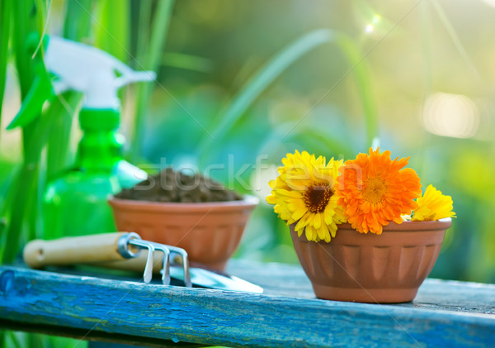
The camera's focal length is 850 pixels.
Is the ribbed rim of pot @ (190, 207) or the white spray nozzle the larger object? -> The ribbed rim of pot
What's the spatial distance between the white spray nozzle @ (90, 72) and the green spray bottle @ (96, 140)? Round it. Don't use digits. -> Seven centimetres
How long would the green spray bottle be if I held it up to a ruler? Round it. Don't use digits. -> Nineteen centimetres
